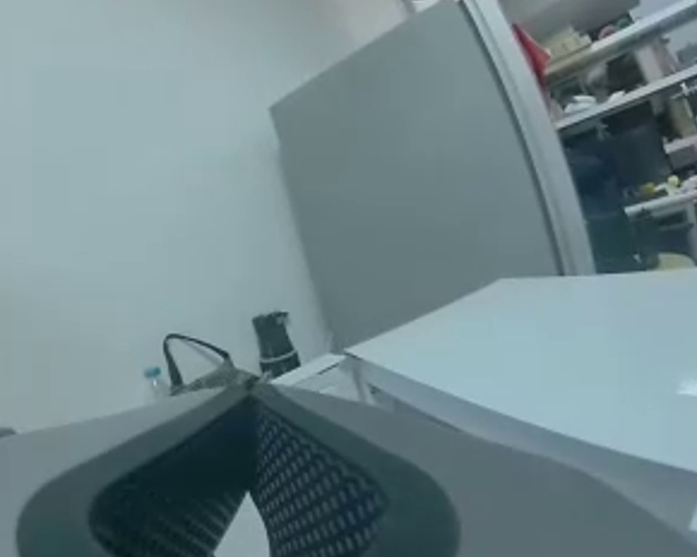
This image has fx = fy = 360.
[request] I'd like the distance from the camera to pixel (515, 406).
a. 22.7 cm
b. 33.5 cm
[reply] a
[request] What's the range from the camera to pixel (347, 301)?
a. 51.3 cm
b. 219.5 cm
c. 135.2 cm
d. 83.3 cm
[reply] d
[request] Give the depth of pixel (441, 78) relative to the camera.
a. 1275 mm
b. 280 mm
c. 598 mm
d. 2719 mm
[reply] c
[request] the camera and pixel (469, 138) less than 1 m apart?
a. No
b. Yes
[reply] b
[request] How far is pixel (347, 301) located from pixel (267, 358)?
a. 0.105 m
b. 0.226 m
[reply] b
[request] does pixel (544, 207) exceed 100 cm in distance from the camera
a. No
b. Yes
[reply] a
